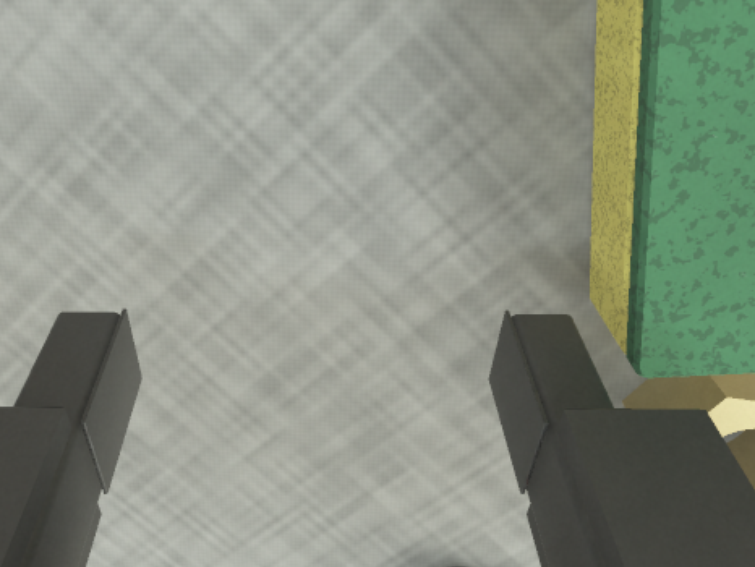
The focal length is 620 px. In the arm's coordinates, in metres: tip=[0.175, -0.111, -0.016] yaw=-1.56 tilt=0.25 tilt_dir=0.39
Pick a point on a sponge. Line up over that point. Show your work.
Sponge: at (721, 89)
Spot straight below the gripper: (328, 274)
Offset right in the image ≈ 0.070 m
Offset up in the image ≈ 0.056 m
Image right, in the arm's axes = (cos(yaw), sin(yaw)) = (cos(-1.56), sin(-1.56)) = (0.011, -1.000)
Image up, in the arm's axes = (-sin(yaw), cos(yaw)) = (1.000, 0.011)
Move = offset right * image right + offset up * image up = 0.070 * (0.011, -1.000) + 0.056 * (1.000, 0.011) = (0.057, -0.069) m
Target = tip + move = (0.175, -0.111) + (0.057, -0.069) = (0.232, -0.180) m
Distance to move = sqrt(0.057^2 + (-0.069)^2) = 0.089 m
Already lined up (within 0.02 m)? 0.089 >= 0.02, so no
